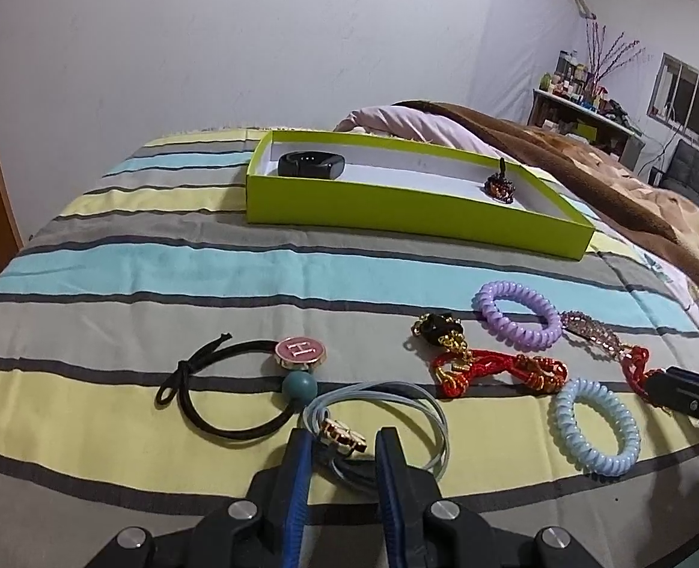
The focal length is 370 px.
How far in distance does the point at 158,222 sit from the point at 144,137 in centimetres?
106.1

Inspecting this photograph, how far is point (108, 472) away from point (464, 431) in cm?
13.6

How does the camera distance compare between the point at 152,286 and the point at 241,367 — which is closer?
the point at 241,367

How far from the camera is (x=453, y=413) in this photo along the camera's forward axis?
13.9 centimetres

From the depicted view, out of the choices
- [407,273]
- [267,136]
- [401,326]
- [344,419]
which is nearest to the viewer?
[344,419]

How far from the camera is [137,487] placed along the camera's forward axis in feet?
0.310

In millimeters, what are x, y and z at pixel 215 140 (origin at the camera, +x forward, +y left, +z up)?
(411, 161, 182)

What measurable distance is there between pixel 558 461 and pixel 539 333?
0.075m

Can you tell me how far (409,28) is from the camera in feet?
4.314

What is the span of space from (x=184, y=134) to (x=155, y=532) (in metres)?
0.483

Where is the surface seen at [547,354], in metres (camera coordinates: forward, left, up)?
(0.177, -0.107, -0.034)

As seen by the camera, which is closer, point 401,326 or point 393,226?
point 401,326

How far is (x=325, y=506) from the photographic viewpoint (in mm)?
102

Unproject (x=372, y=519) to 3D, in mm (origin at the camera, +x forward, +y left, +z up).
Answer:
(100, -8, -74)

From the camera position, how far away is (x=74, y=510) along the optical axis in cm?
8.0

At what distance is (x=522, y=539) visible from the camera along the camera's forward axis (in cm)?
6.2

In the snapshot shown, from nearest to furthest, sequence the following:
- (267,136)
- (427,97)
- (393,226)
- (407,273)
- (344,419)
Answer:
(344,419)
(407,273)
(393,226)
(267,136)
(427,97)

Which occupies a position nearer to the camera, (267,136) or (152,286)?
(152,286)

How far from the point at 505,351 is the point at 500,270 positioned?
80 millimetres

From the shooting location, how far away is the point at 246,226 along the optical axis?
0.237 metres

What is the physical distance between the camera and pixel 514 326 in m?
0.180

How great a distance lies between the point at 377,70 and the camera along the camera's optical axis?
1.367 m

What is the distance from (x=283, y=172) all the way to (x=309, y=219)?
0.269 ft
